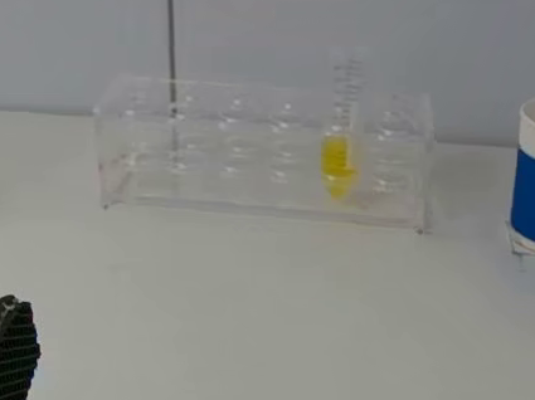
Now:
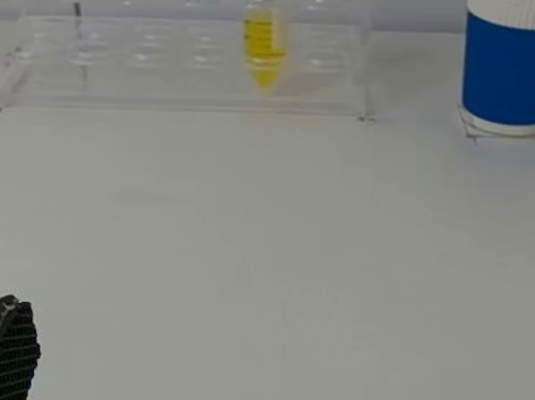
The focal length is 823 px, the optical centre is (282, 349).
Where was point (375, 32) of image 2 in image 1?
[438, 148]
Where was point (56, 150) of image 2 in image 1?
[154, 249]
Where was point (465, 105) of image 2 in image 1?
[513, 225]
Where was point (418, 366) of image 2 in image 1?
out of view
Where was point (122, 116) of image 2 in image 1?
[212, 220]
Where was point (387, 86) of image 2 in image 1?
[444, 202]
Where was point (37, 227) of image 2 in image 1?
[138, 319]
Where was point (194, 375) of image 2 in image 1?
out of view
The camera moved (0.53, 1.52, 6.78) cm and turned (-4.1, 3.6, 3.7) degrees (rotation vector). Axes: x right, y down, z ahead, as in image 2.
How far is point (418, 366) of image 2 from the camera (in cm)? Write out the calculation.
Same point in image 1: out of view, so can't triangulate
Depth ≈ 33.1 cm
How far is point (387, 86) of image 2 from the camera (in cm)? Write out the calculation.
Same point in image 1: (444, 202)
Lens distortion: small
With the camera's turn undone = (444, 202) rotated by (4.1, -3.6, -3.7) degrees = (381, 134)
Parallax in y = 134 - 86 = 48 px
Pixels from centre = 134 - 349 = -215 px
Depth = (focal length × move down - pixels from centre × move ahead) / parallax = (823 × 1.52 - (-215) × 6.78) / 48 = (1250.96 - (-1457.7)) / 48 = 2708.66 / 48 = 56.4 cm
